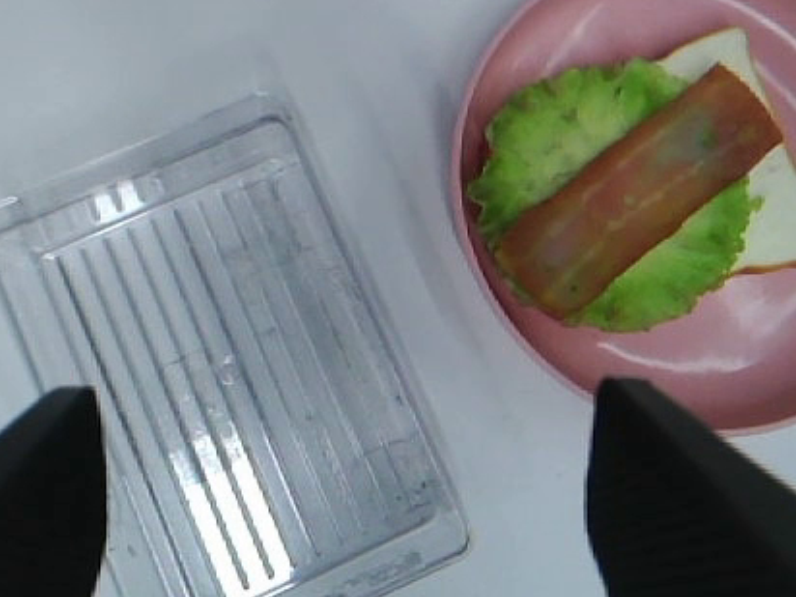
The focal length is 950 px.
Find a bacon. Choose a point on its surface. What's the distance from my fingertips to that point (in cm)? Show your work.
Where the fingertips would meet: pixel (343, 449), depth ≈ 12.1 cm
Bacon: pixel (638, 192), depth ≈ 39.6 cm
Ahead = object depth - fingertip depth = 39.6 - 12.1 = 27.5 cm
Right of the fingertips ≈ 12.2 cm
Down from the fingertips ≈ -3.5 cm
Distance = √(ahead² + right² + down²) = √(27.5² + 12.2² + (-3.5)²) = 30.3 cm
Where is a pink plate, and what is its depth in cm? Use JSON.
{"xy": [775, 346], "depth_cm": 42.1}
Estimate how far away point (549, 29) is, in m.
0.43
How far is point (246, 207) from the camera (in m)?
0.43
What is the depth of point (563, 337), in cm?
41.6
